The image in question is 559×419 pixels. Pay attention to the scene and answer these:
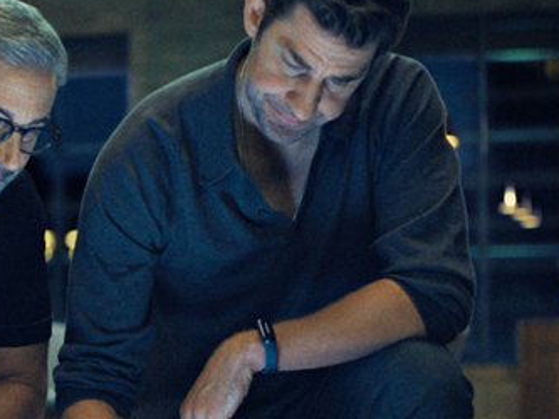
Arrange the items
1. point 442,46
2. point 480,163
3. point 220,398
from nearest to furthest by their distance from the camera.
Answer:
point 220,398 → point 442,46 → point 480,163

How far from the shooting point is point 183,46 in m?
4.94

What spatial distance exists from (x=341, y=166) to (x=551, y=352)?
645 cm

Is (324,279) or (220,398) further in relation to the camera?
(324,279)

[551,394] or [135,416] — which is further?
[551,394]

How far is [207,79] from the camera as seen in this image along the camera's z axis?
1562 millimetres

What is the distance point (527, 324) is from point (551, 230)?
3.44 ft

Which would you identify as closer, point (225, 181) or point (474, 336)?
point (225, 181)

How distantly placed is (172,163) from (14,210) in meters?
0.23

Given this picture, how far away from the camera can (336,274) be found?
1577 mm

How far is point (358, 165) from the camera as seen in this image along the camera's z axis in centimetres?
156

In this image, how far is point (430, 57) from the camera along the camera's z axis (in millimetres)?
6815

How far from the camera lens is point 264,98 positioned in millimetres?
1461

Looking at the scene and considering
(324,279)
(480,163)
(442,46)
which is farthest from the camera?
(480,163)

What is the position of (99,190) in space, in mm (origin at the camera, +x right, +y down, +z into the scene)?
(-196, -21, 1469)

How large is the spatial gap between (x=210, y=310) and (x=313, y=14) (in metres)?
0.38

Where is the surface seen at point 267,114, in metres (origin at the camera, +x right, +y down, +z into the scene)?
(-0.01, -0.10, 1.47)

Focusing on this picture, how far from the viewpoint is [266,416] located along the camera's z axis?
1503 millimetres

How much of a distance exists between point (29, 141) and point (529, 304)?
7.50 m

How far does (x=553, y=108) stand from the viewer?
8889 mm

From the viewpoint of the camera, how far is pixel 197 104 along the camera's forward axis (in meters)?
1.54

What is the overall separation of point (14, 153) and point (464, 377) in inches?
21.1

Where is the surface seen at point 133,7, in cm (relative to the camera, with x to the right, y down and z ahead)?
(-96, -132, 892)
